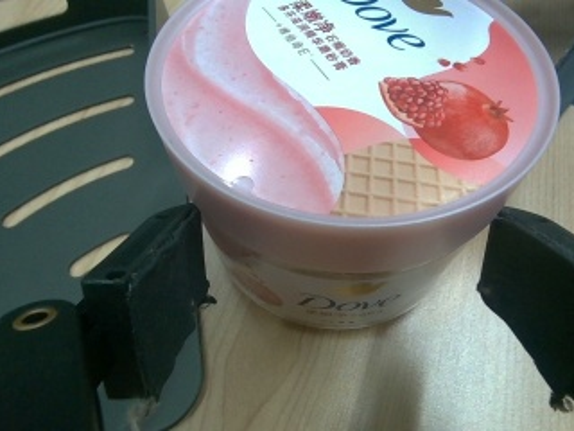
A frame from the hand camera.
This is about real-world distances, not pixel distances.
- how far is it the point at [332, 369] to the point at [135, 94]
- The distance is about 6.3 inches.
- how far is it the point at [379, 333] to the point at [556, 275]
- The distance is about 2.9 inches.
- how far is it the point at [499, 90] to the point at [352, 26]
- The distance is about 1.3 inches.
- Which of the point at [58, 306] and the point at [332, 369] is at the front, depth-wise?
- The point at [58, 306] is closest.
- What's the distance to the point at [352, 26] from the camera position?
- It's 3.3 inches away.
